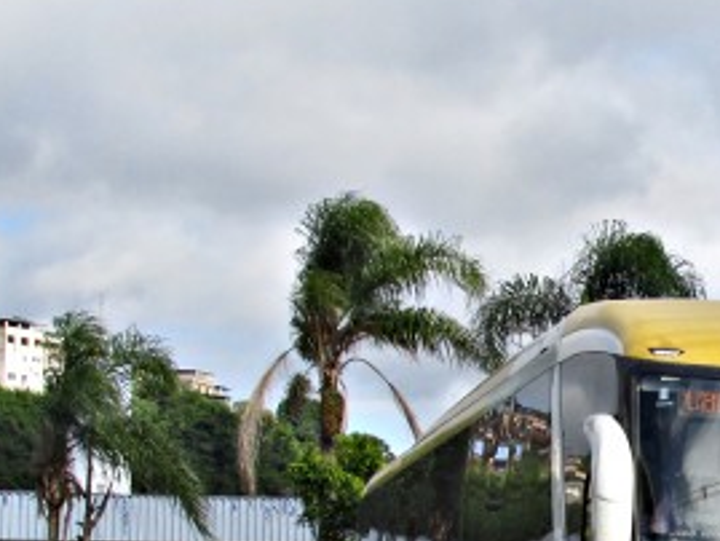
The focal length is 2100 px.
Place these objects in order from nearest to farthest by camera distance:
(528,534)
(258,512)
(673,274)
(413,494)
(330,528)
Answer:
(528,534) < (413,494) < (673,274) < (330,528) < (258,512)

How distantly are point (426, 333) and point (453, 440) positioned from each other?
17.9 metres

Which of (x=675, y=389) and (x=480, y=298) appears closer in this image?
(x=675, y=389)

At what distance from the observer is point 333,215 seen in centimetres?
3432

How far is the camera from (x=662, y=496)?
33.9 ft

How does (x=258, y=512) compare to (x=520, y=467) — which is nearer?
(x=520, y=467)

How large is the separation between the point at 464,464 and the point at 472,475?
405 millimetres

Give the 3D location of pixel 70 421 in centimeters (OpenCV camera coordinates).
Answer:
(-473, 248, 3447)

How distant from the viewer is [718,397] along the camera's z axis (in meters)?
10.6

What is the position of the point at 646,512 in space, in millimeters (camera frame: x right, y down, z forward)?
(1417, 1198, 10305)

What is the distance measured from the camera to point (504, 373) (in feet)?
46.3

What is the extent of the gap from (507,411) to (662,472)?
3226mm

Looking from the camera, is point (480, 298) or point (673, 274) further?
point (480, 298)

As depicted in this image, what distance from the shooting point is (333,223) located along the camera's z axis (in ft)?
112

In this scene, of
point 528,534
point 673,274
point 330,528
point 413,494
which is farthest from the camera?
point 330,528

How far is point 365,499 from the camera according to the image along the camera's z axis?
2069 centimetres

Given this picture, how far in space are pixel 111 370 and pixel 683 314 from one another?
79.2 ft

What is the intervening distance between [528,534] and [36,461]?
77.7 feet

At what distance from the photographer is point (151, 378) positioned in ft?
117

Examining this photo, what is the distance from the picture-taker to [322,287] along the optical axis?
109ft

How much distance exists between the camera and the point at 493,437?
13911 millimetres

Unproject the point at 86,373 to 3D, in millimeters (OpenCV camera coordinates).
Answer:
(-4427, 1676, 34206)

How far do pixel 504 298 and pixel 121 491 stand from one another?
2118 centimetres
